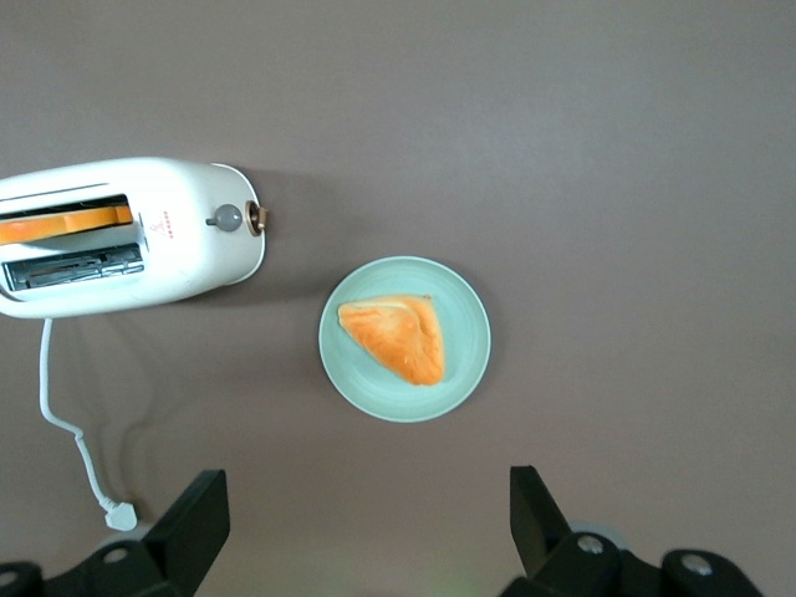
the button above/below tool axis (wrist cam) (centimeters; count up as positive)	9.4
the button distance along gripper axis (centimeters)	37.8
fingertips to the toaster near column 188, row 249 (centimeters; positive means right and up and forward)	(-17.6, 6.3, 26.3)
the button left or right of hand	left
